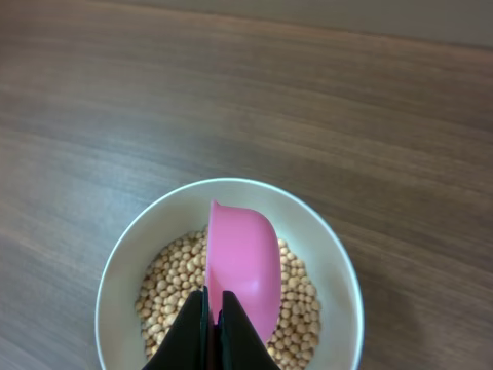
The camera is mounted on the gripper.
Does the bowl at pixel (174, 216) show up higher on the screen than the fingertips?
yes
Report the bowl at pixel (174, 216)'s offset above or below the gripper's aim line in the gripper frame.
5.9 centimetres down
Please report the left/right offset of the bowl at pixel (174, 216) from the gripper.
3.2 centimetres to the left
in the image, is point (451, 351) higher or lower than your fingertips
lower
